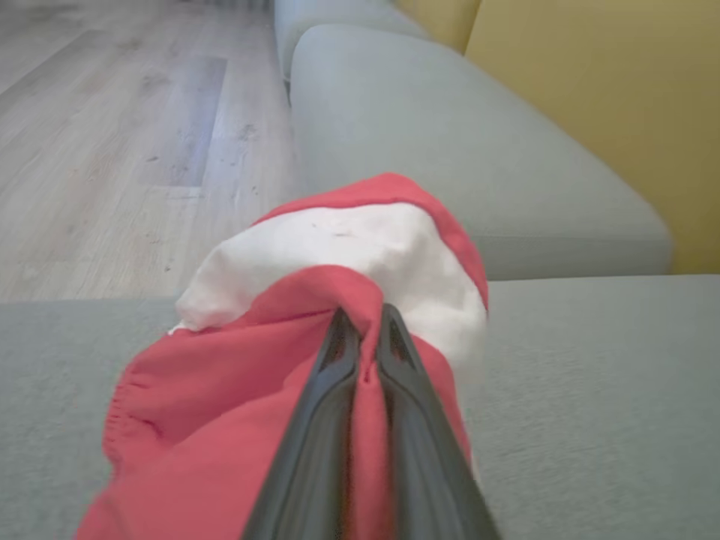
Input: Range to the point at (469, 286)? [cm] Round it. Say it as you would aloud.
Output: thirteen centimetres
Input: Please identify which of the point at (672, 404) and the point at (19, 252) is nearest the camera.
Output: the point at (672, 404)
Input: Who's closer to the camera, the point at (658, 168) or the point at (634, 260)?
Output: the point at (634, 260)
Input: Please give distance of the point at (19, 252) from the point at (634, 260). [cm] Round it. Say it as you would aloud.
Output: one hundred seventeen centimetres
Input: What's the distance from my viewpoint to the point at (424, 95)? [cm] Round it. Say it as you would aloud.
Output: seventy-six centimetres
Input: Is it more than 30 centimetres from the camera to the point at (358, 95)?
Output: yes
